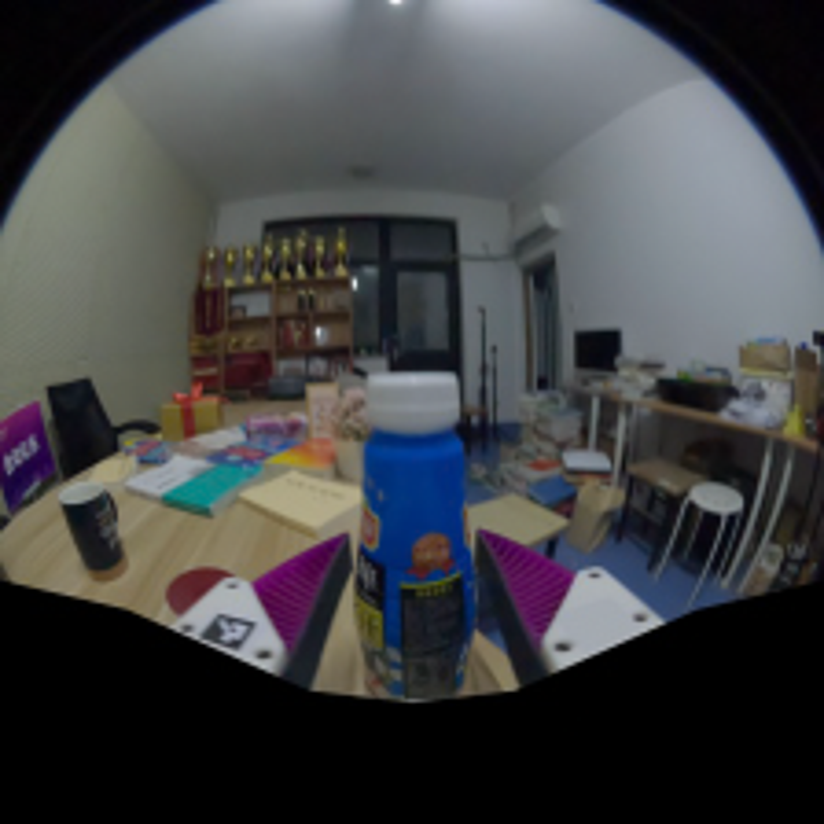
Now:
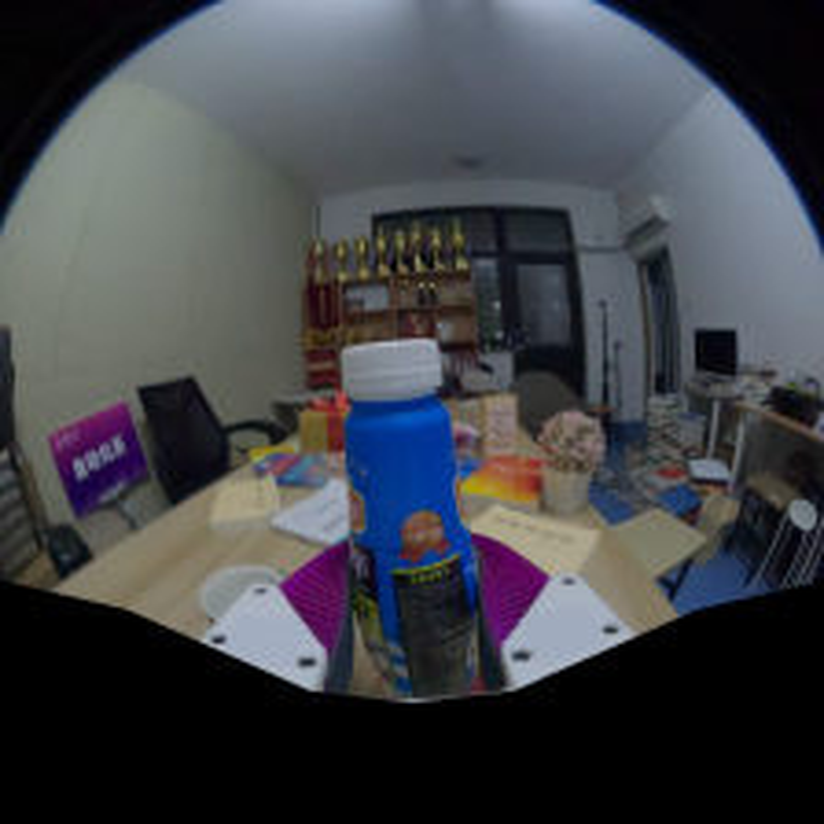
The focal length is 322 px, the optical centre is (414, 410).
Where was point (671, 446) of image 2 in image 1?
[544, 441]
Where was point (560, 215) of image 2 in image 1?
[448, 224]
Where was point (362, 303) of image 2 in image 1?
[245, 309]
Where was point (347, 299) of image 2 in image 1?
[232, 306]
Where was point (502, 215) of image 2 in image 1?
[388, 224]
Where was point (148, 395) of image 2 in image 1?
[55, 395]
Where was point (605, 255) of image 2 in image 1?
[489, 263]
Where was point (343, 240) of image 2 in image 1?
[233, 247]
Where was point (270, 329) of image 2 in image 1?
[159, 334]
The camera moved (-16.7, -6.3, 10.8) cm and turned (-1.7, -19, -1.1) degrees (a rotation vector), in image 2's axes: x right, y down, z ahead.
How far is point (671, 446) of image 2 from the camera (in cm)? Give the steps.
Match in image 1: (544, 441)
Lens distortion: too large to triangulate
Depth by eye ≈ 161.4 cm
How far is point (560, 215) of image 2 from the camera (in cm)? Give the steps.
Match in image 1: (448, 224)
Lens distortion: too large to triangulate
Depth by eye ≈ 296.0 cm
